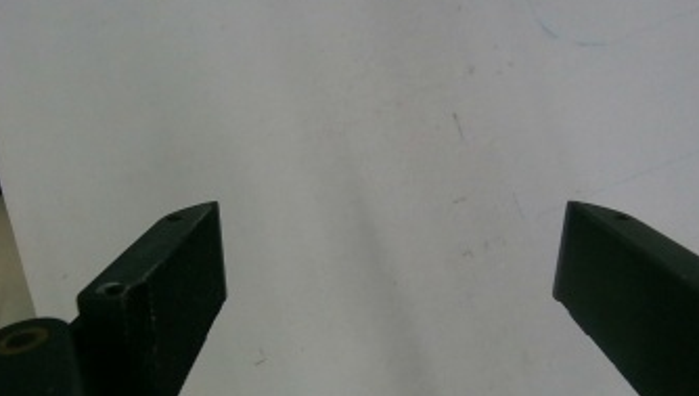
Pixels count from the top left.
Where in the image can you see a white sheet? 356,86
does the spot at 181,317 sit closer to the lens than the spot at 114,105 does Yes.
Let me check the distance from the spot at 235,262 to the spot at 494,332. 134 mm.
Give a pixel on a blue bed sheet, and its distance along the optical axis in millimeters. I don't see any blue bed sheet in this image.
